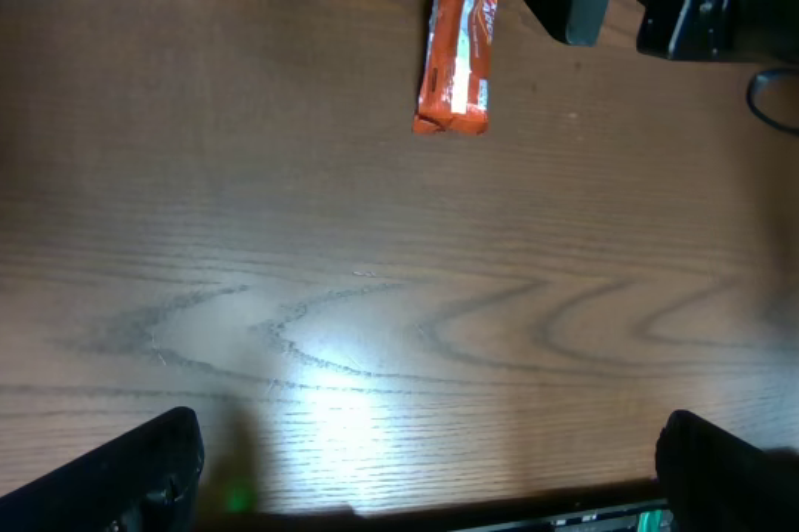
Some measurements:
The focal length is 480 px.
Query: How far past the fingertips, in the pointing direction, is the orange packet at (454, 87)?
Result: 25.5 cm forward.
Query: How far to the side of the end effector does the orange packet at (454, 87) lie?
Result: 1.8 cm to the right, roughly.
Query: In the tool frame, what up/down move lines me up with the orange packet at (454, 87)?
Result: Move the gripper 4.0 cm up.
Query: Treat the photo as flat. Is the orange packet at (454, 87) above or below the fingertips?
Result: In the photo, the orange packet at (454, 87) is above the fingertips.
